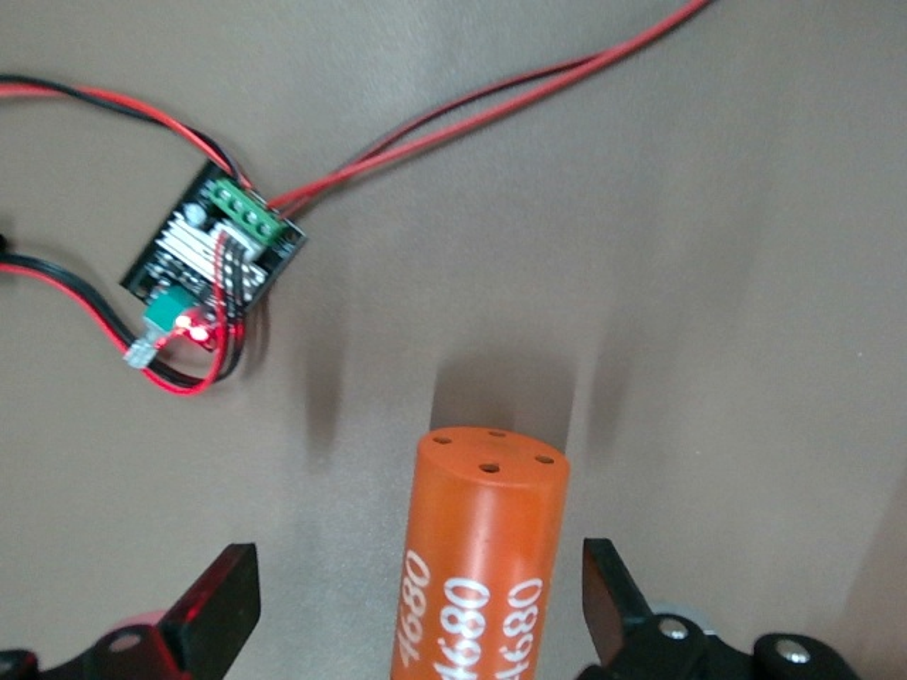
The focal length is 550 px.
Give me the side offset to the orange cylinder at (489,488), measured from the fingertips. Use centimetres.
1.9 centimetres right

